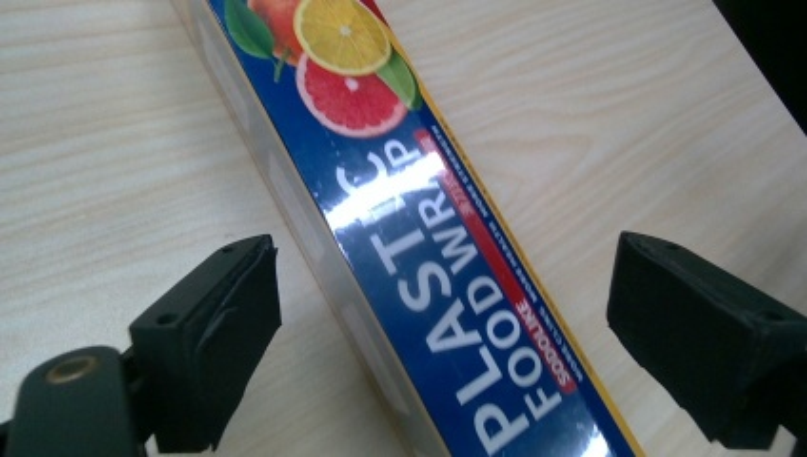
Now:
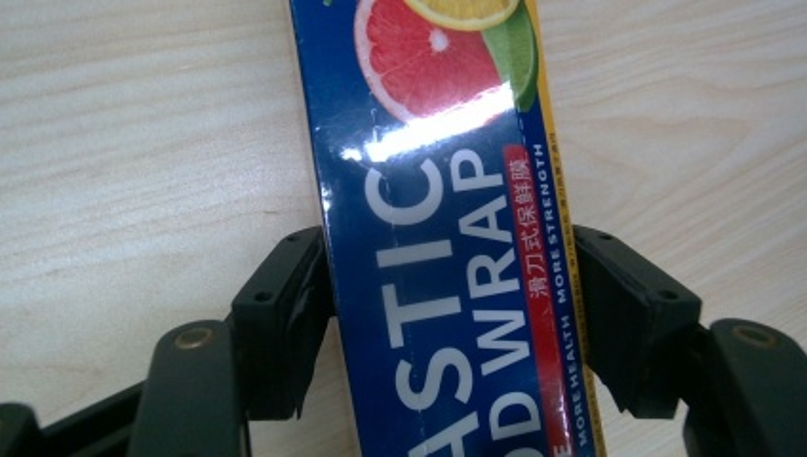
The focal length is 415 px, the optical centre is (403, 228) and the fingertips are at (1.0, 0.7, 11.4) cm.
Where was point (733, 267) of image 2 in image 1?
[609, 241]
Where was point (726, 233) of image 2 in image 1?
[596, 215]
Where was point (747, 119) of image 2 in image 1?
[589, 133]
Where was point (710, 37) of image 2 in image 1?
[548, 81]
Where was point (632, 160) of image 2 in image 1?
[510, 170]
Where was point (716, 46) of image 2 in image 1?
[554, 87]
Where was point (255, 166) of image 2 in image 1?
[215, 201]
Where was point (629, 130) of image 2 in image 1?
[503, 149]
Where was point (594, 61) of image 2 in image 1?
[467, 104]
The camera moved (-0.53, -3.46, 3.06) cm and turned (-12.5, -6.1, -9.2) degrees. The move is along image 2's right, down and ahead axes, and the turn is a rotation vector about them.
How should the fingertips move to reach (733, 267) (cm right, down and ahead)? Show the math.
In image 1: (609, 241)
Lens distortion: small
Without the rotation = (609, 241) rotated by (12.5, 6.1, 9.2) degrees = (672, 187)
Parallax in y = 187 - 267 = -80 px
Pixels from centre = 187 - 228 = -41 px
Depth = (focal length × move down - pixels from centre × move ahead) / parallax = (415 × (-3.46) - (-41) × 3.06) / (-80) = (-1435.9 - (-125.46)) / (-80) = -1310.44 / (-80) = 16.4 cm
Right of the camera ≈ 13.2 cm
Down from the camera ≈ 1.6 cm
Offset = (right, down, depth) - fingertips = (13.2, 1.6, 16.4) - (1.0, 0.7, 11.4) = (12.2, 0.9, 5.0) cm
Is that point where the fingertips would close? no
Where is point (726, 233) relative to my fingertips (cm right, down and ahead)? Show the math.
In image 1: (596, 215)
Lens distortion: small
Without the rotation = (596, 215) rotated by (12.5, 6.1, 9.2) degrees = (665, 157)
Parallax in y = 157 - 233 = -76 px
Pixels from centre = 157 - 228 = -71 px
Depth = (focal length × move down - pixels from centre × move ahead) / parallax = (415 × (-3.46) - (-71) × 3.06) / (-76) = (-1435.9 - (-217.26)) / (-76) = -1218.64 / (-76) = 16.0 cm
Right of the camera ≈ 12.6 cm
Down from the camera ≈ 0.2 cm
Offset = (right, down, depth) - fingertips = (12.6, 0.2, 16.0) - (1.0, 0.7, 11.4) = (11.6, -0.5, 4.6) cm
Is that point where the fingertips would close? no
